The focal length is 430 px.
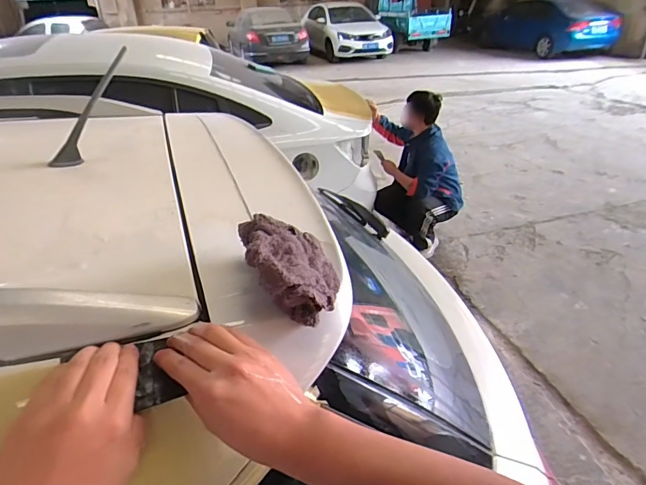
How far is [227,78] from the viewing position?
2.741 metres

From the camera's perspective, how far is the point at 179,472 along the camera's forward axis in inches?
16.25

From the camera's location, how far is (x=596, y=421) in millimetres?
2117

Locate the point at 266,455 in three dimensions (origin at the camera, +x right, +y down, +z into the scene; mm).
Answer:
(-47, 178, 362)

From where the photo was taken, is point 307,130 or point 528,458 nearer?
point 528,458

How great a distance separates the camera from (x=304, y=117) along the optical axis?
2.504 m

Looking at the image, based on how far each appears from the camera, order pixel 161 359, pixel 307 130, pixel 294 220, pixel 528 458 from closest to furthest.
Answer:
pixel 161 359 < pixel 294 220 < pixel 528 458 < pixel 307 130

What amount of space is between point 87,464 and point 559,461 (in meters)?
2.115

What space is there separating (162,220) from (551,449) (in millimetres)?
2029

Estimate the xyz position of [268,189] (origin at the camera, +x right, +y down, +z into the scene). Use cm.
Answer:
(-9.2, -9.0, 73.0)

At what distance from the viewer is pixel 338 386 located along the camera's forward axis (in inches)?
19.89

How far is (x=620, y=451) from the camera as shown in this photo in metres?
1.972

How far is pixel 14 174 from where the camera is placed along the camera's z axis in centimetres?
70.8

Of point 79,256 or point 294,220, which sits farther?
point 294,220

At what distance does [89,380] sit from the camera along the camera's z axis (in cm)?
34.4

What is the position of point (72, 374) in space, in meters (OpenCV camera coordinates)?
(-0.202, 0.106, 0.347)

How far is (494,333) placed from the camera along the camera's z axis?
2.614m

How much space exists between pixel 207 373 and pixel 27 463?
135 mm

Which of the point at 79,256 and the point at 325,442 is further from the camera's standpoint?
the point at 79,256

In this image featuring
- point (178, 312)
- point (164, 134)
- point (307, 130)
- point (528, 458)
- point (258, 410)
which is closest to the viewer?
point (258, 410)

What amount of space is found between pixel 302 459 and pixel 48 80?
257.0cm

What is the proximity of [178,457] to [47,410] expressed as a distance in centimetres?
13.8

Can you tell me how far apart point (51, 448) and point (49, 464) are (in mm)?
11
